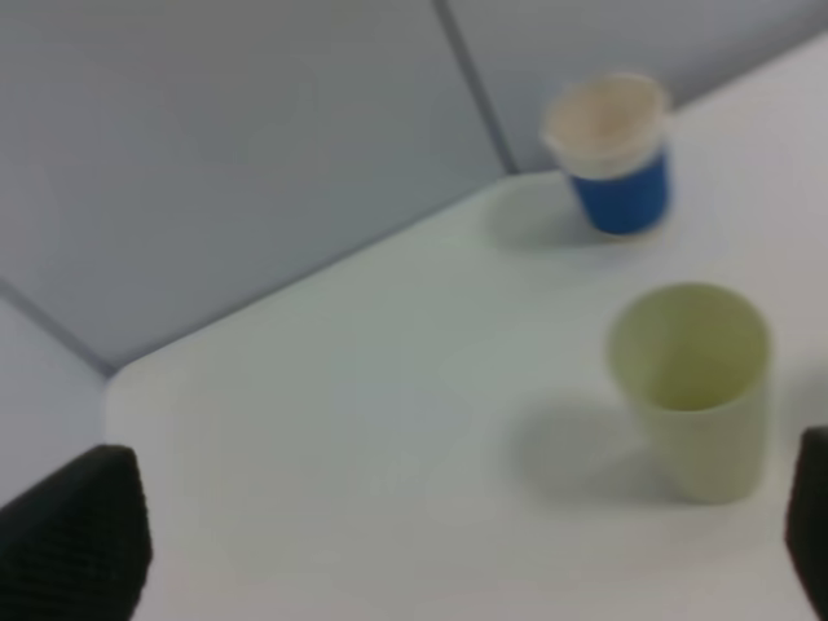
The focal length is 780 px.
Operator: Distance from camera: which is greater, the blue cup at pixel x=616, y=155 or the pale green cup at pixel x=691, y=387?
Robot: blue cup
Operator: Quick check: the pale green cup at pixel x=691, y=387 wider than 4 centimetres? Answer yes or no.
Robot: yes
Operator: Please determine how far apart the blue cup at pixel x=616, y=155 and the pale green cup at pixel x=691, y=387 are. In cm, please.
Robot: 15.9
